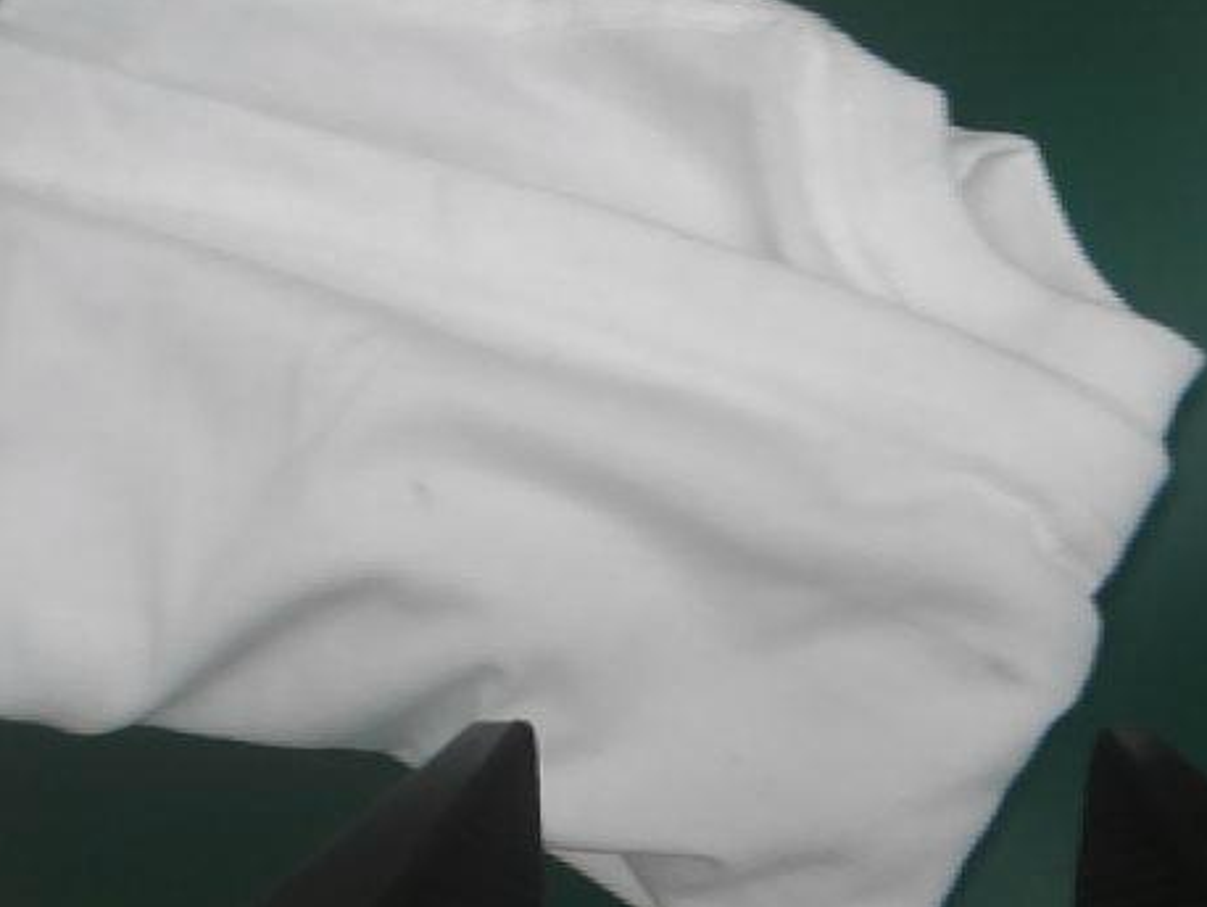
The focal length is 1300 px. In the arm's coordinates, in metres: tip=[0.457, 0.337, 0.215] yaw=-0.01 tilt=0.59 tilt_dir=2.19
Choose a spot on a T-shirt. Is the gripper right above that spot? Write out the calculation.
T-shirt: at (538, 431)
Spot straight below the gripper: (1038, 727)
Gap right in the image ≈ -0.091 m
Gap up in the image ≈ 0.052 m
Image right, in the arm's axes = (cos(yaw), sin(yaw)) = (cos(-0.01), sin(-0.01)) = (1.000, -0.010)
Image up, in the arm's axes = (-sin(yaw), cos(yaw)) = (0.010, 1.000)
Move = gap right × image right + gap up × image up = -0.091 × (1.000, -0.010) + 0.052 × (0.010, 1.000) = (-0.090, 0.053) m
New position = tip + move = (0.457, 0.337) + (-0.090, 0.053) = (0.367, 0.390) m
Distance to move = √((-0.090)² + 0.053²) = 0.104 m
Lined up (within 0.02 m)? 0.104 ≥ 0.02, so no
